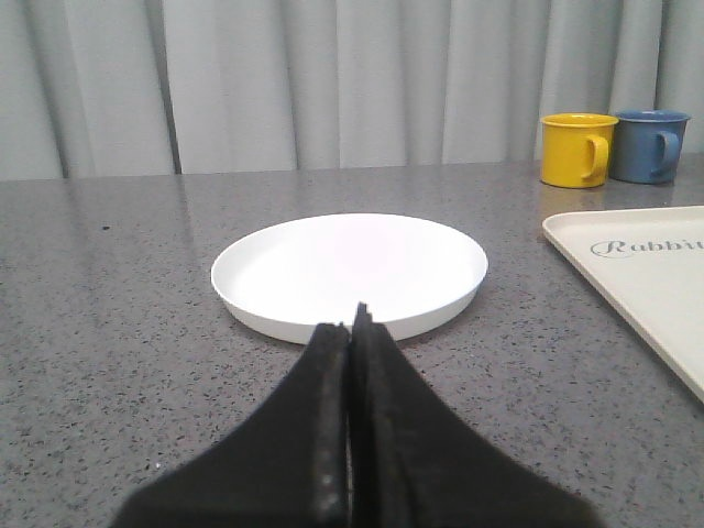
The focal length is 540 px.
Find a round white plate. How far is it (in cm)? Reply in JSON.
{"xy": [349, 264], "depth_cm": 40.7}
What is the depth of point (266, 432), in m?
0.074
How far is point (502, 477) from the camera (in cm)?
6.5
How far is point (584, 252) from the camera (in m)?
0.404
